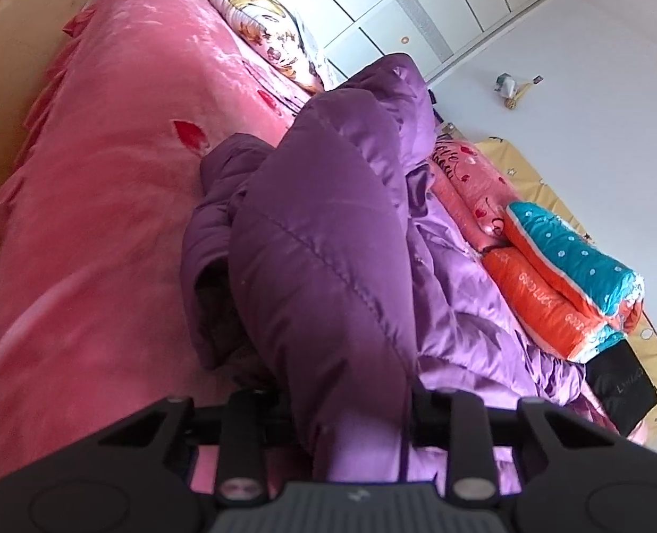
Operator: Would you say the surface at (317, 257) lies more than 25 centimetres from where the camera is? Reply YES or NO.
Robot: NO
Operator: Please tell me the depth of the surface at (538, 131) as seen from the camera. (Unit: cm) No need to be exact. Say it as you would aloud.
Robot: one hundred ninety-eight centimetres
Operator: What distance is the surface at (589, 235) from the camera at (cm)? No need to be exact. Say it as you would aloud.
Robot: one hundred sixty-nine centimetres
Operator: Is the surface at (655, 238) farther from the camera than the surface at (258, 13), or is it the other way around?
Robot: the surface at (655, 238)
